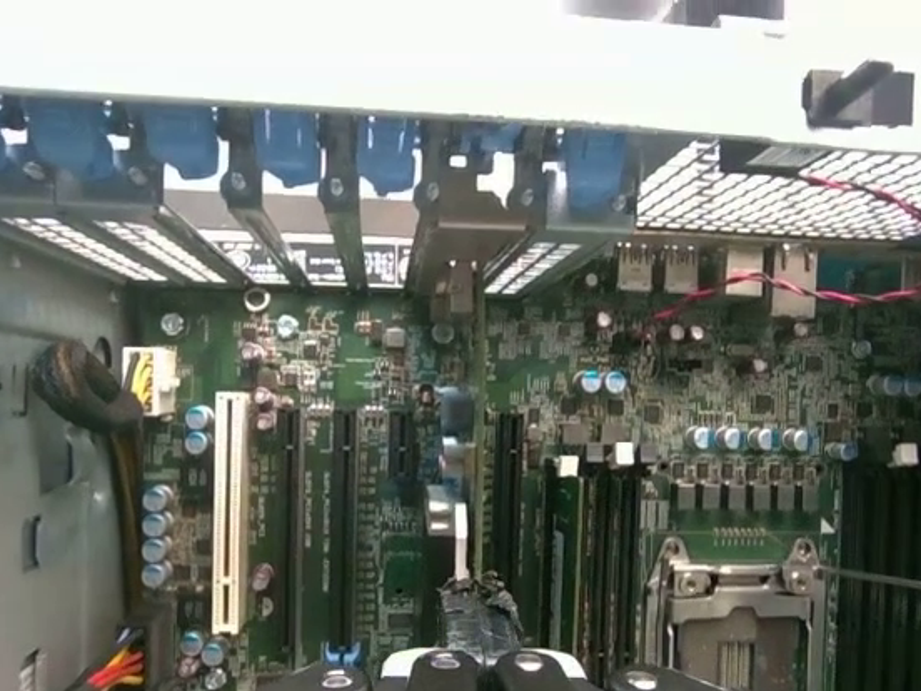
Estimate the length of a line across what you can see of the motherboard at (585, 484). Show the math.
Actual size ≈ 27.3 cm
Edges: (144, 480), (839, 487)
Size in pixels = √((839 - 144)² + (487 - 480)²) = 695 px
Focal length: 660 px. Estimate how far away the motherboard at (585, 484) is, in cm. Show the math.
Distance = focal length × actual size / size in pixels = 660 × 27.3 / 695 = 25.9 cm
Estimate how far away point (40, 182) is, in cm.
13.3
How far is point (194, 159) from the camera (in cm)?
12.8
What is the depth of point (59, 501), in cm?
19.7
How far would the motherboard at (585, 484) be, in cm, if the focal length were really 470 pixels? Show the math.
Distance = focal length × actual size / size in pixels = 470 × 27.3 / 695 = 18.5 cm
